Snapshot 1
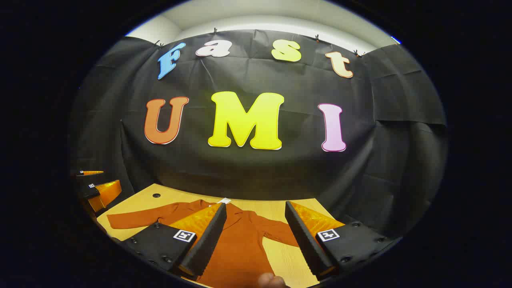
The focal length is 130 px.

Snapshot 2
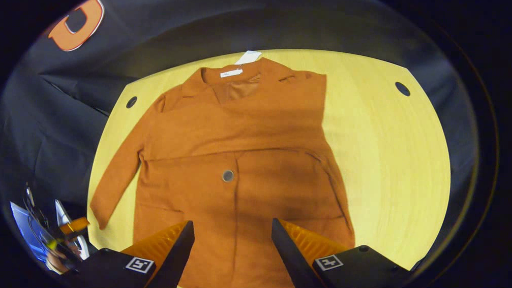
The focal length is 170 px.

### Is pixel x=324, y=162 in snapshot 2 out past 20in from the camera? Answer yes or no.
no

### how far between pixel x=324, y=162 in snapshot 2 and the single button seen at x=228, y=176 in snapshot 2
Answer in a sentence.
My estimate is 6.3in.

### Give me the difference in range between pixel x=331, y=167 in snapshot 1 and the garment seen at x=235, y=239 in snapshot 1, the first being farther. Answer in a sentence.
That's about 12.2in.

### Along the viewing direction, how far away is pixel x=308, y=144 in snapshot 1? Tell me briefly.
Approximately 24.4in.

